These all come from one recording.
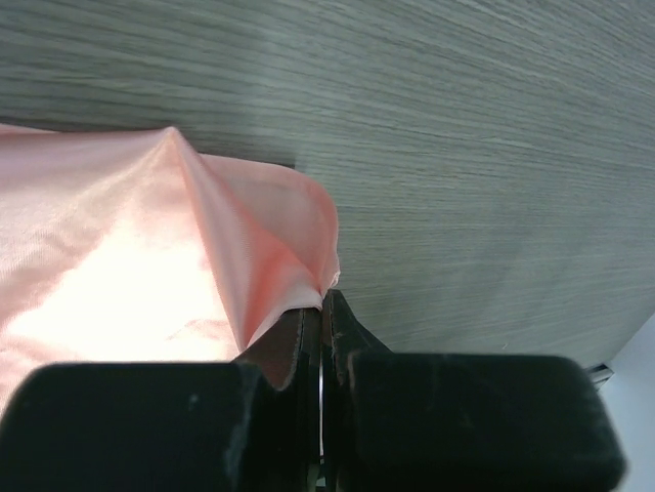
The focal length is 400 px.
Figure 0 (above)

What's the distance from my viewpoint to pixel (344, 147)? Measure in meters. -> 0.174
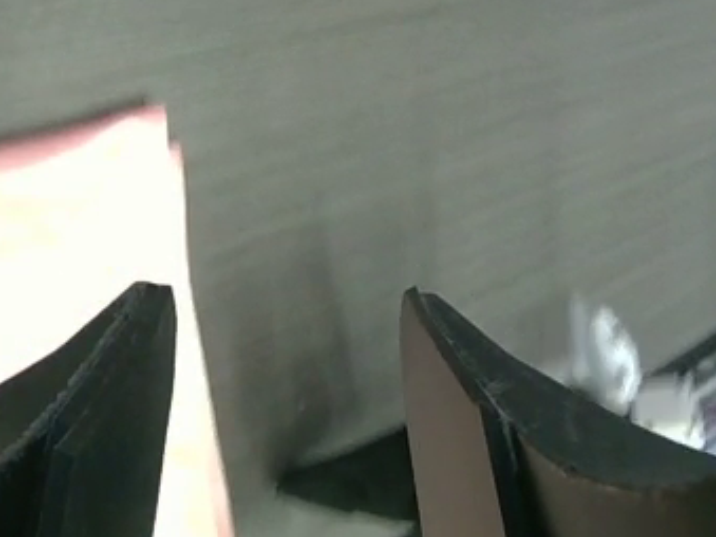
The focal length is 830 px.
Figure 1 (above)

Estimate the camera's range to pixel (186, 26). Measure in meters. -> 0.309
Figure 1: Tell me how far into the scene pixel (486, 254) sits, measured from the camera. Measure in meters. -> 0.464
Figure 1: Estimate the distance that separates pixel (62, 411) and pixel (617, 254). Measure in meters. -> 0.510
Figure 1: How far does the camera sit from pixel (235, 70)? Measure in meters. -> 0.327
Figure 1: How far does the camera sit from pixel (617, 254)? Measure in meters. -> 0.556
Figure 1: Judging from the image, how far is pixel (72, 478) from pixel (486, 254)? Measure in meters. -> 0.397
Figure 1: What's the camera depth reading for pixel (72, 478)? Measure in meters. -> 0.080
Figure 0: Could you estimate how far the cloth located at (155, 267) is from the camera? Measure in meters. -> 0.158
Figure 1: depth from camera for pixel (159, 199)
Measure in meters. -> 0.319
